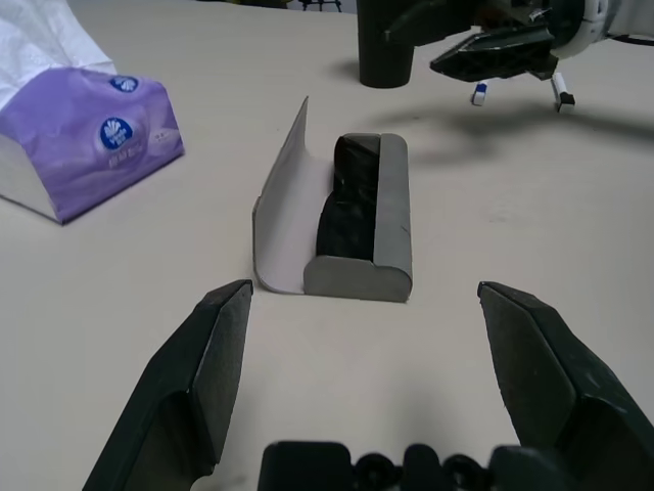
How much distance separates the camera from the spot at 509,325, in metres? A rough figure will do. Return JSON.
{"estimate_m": 0.10}
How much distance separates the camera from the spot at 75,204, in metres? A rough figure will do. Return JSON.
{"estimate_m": 0.28}
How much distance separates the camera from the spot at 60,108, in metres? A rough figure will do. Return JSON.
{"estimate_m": 0.27}
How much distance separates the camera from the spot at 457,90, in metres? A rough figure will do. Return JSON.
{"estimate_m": 0.45}
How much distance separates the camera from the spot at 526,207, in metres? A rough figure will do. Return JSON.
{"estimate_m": 0.28}
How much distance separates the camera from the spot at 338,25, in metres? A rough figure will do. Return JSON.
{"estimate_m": 0.73}
